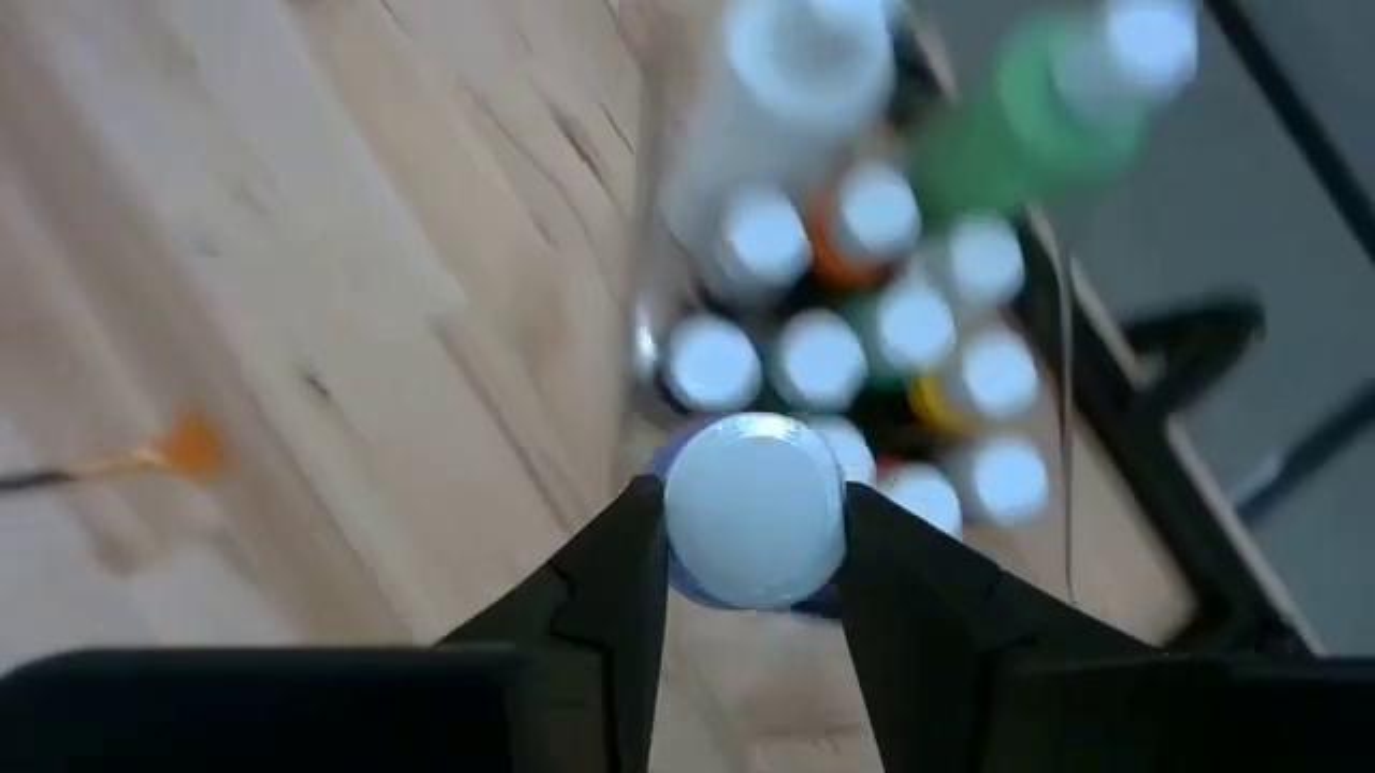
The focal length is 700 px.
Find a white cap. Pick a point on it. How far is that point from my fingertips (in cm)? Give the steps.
Where the fingertips would meet: at (757, 510), depth ~ 10.9 cm
White cap: at (753, 484), depth ~ 9.7 cm
Forward = object depth - fingertip depth = 9.7 - 10.9 = -1.2 cm
Right of the fingertips ~ -0.2 cm
Down from the fingertips ~ -0.6 cm
Straight-line distance = sqrt(forward**2 + right**2 + down**2) = sqrt((-1.2)**2 + (-0.2)**2 + (-0.6)**2) = 1.4 cm
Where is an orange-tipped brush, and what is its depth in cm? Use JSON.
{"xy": [183, 454], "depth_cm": 28.2}
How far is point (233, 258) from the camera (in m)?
0.295
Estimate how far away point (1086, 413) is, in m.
0.355
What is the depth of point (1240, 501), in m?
1.361
